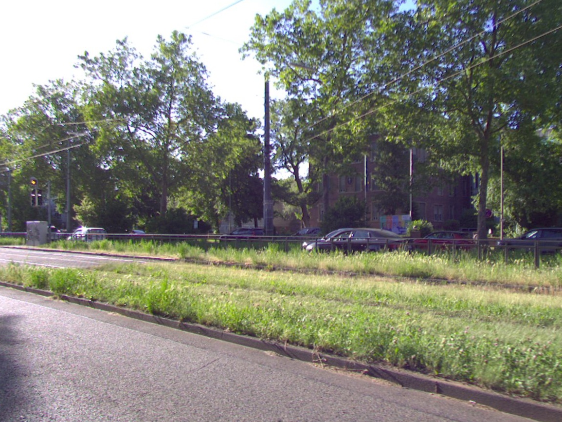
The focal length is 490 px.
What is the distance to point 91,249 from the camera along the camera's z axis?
88.1 feet

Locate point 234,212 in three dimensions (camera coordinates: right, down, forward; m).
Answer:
(-5.34, 0.23, 56.46)

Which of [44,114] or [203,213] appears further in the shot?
[203,213]

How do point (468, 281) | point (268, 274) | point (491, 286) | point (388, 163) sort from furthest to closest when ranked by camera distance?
point (388, 163) > point (268, 274) > point (468, 281) > point (491, 286)

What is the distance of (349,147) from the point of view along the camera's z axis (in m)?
27.2

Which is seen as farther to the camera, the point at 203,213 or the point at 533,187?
the point at 203,213

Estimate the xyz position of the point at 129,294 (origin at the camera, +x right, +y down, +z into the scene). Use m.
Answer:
(-2.76, 1.48, 9.02)

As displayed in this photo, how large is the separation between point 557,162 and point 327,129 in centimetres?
2252

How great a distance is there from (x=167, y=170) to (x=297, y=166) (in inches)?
1030

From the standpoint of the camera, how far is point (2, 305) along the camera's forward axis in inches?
379

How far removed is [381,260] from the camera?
12855 millimetres

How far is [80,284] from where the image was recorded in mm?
10504

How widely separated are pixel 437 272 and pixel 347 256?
11.2 feet

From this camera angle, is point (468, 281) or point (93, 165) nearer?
point (468, 281)

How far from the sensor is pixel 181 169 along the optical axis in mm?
40916

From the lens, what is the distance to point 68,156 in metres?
51.1

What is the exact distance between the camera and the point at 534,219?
3927 cm

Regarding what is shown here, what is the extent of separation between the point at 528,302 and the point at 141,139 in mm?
40176

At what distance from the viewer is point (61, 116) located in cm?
4977

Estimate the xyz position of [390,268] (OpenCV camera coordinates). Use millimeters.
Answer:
(2973, 1514, 12900)

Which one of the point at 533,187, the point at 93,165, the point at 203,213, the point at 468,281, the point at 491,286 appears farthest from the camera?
the point at 203,213

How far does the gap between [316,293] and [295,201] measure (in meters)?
56.5

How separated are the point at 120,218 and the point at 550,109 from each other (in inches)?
1525
